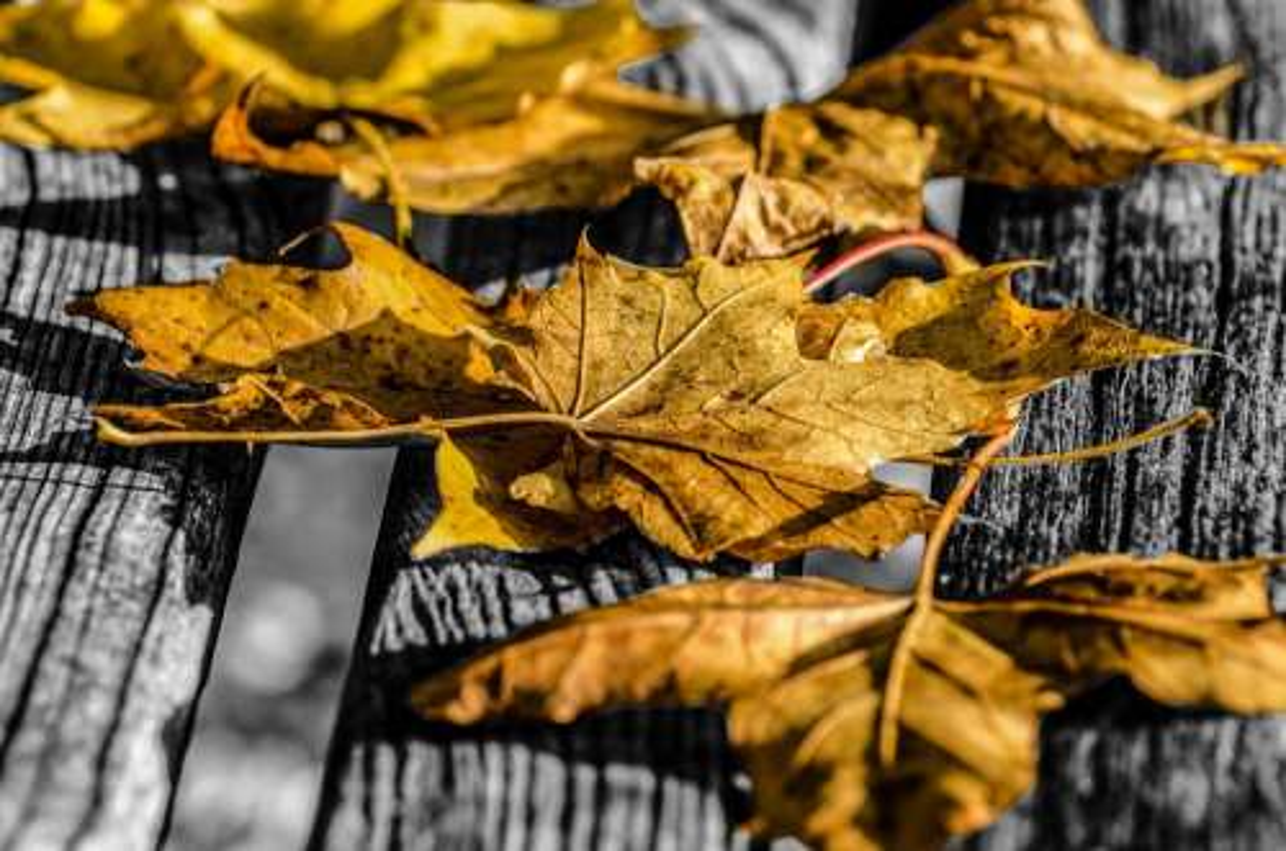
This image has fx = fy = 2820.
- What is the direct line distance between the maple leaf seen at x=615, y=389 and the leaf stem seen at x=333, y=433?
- Roughly 3.5 centimeters
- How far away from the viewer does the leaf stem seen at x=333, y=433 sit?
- Roughly 32.6 centimeters
